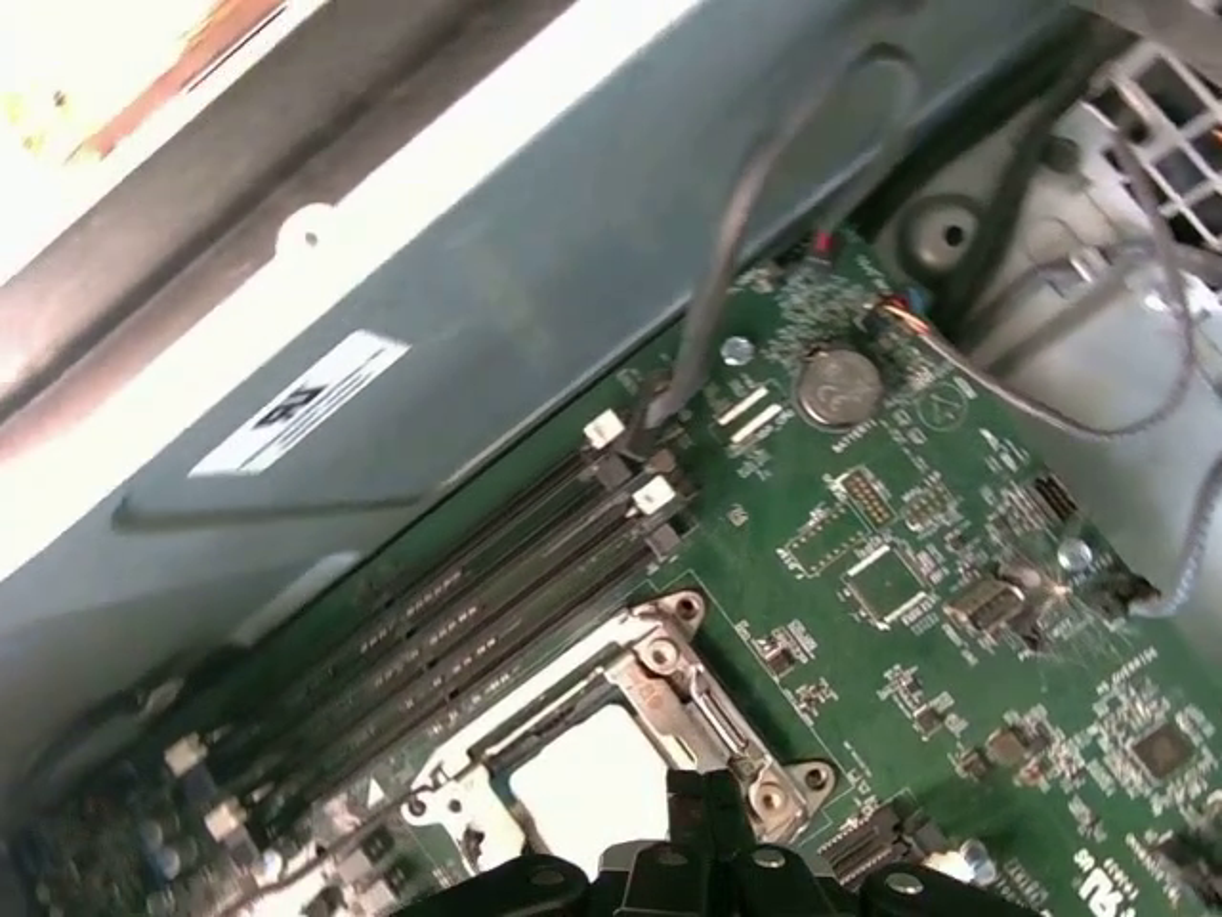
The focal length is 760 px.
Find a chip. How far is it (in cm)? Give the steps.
Location: (1165, 749)
Edges: (1144, 765), (1184, 735)
Size in the image = √((1184 − 1144)² + (765 − 735)²) = 50 px
Real size ≈ 1.2 cm
Distance from the camera = focal length × real size / size in the image = 760 × 1.2 / 50 = 18.2 cm
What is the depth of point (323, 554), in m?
0.187
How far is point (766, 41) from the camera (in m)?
0.096
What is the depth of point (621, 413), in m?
0.193
